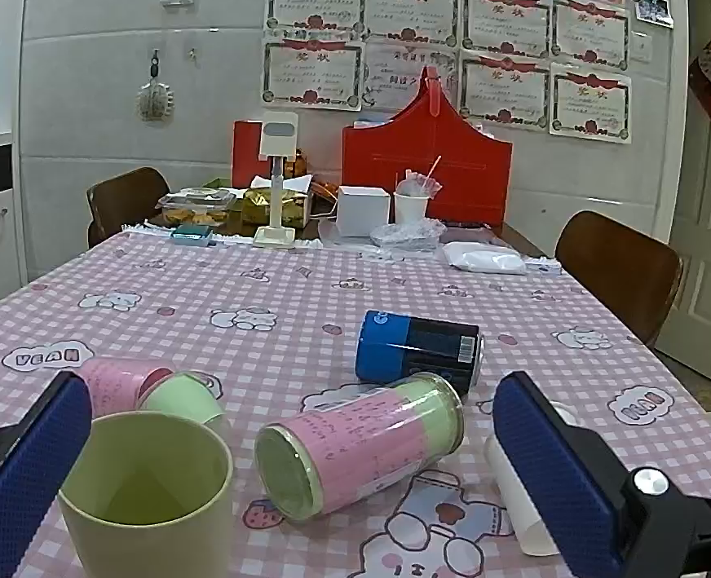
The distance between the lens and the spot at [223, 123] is 52.9 in.
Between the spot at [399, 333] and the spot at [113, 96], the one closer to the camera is the spot at [399, 333].
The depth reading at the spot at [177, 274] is 28.1 in.
